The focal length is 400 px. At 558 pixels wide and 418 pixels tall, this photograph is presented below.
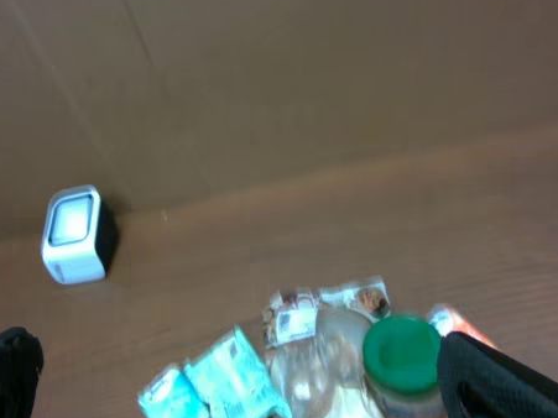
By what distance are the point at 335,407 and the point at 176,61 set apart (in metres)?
0.456

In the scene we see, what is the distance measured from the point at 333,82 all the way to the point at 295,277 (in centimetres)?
27.4

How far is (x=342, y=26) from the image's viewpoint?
0.517 m

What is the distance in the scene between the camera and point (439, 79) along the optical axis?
0.572 metres

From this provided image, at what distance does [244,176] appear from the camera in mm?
666

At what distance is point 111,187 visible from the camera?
2.204 ft

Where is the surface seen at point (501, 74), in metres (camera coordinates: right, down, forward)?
(0.303, -0.184, 0.571)

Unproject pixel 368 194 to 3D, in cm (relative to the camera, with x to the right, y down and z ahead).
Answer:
(12.8, -2.1, 59.5)

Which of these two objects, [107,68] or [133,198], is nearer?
[107,68]

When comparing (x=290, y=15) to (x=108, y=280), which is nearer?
(x=290, y=15)

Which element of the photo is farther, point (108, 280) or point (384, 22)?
point (108, 280)

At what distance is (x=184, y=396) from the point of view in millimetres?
397

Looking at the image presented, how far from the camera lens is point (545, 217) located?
50.0 cm

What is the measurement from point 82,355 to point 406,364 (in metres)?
0.397

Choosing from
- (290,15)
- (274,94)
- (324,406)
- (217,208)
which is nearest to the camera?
(324,406)

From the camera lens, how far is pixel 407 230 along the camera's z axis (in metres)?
0.530

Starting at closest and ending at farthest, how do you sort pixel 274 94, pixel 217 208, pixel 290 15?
pixel 290 15 < pixel 274 94 < pixel 217 208

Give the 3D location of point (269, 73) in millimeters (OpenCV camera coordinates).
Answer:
(-15, -186, 552)

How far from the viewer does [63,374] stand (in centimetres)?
47.9

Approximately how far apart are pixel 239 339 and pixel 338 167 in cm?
33.0

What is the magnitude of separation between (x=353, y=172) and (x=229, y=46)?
0.872 feet

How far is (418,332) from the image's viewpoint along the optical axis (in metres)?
0.340

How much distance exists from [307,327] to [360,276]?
0.108 metres
